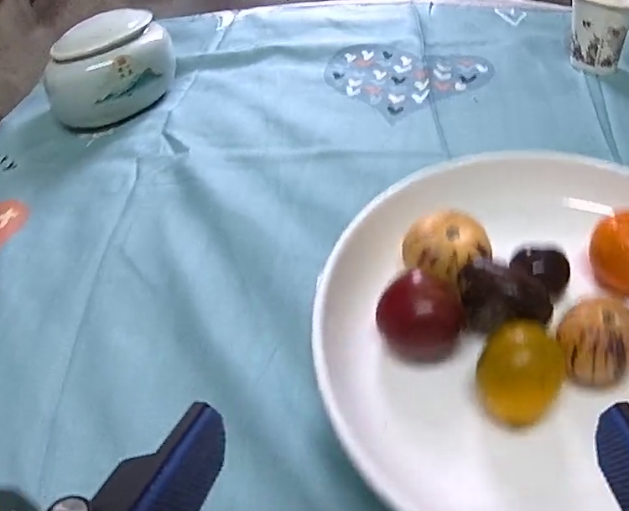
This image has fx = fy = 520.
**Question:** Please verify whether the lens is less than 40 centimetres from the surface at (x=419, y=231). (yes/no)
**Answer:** Yes

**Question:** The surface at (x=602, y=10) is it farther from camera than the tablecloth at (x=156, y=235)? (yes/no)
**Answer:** Yes

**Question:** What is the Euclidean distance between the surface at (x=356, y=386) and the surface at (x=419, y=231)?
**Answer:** They're about 8.6 centimetres apart.

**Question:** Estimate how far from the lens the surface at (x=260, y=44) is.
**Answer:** It's 55.0 centimetres away.

